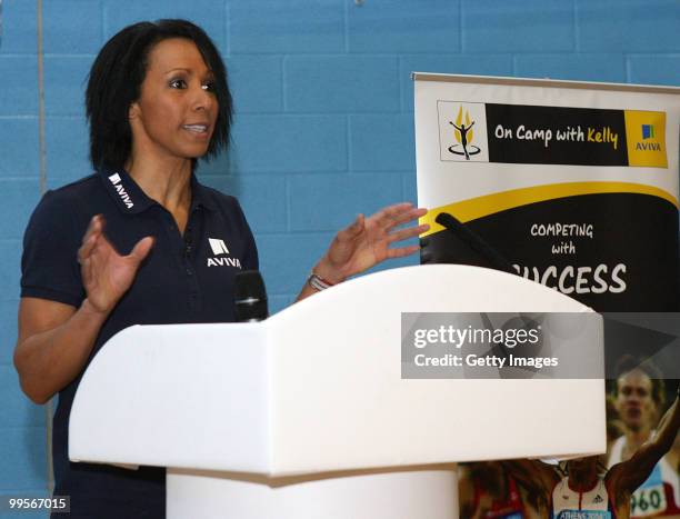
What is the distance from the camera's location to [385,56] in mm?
6777

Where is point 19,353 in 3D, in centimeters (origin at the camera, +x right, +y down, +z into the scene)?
(-49, 14, 295)

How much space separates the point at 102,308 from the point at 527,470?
3883 millimetres

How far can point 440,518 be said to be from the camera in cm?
208

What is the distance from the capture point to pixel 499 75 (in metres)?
6.91

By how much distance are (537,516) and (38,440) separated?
163cm

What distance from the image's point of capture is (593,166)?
6484mm

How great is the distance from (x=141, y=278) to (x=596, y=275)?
137 inches

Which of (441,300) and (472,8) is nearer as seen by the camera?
(441,300)

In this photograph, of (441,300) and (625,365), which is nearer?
(441,300)

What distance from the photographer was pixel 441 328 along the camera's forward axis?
2004mm

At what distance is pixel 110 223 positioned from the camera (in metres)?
3.27

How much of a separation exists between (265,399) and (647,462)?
483 centimetres

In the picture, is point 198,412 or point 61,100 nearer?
point 198,412

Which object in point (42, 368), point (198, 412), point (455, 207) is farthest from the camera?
point (455, 207)

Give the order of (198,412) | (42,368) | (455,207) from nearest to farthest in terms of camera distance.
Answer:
(198,412), (42,368), (455,207)

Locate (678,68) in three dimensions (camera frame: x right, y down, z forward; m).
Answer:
(1.24, -0.70, 7.10)

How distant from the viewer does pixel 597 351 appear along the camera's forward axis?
2189mm

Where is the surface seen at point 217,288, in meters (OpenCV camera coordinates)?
(-0.21, 0.05, 3.26)

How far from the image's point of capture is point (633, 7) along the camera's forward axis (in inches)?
278

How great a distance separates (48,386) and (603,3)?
14.7 ft

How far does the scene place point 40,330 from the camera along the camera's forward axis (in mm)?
2986

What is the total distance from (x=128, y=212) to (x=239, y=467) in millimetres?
1556
